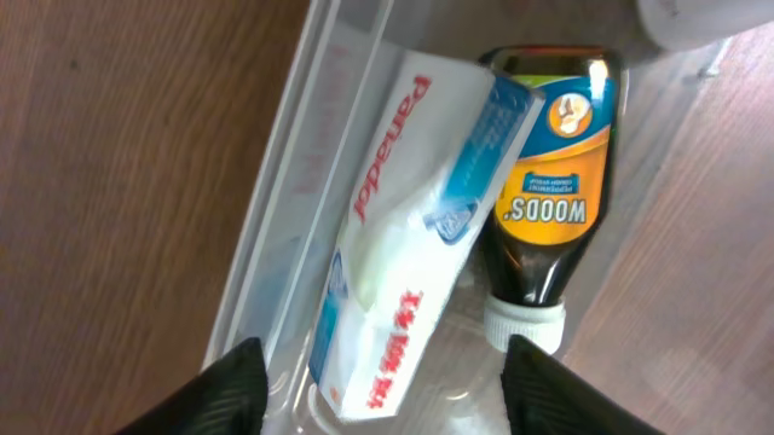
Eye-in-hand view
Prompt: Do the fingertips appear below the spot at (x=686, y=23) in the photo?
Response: Yes.

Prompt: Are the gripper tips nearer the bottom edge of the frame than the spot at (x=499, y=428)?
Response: No.

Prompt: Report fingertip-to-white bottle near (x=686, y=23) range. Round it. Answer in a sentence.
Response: The straight-line distance between the gripper tips and the white bottle near (x=686, y=23) is 6 inches.

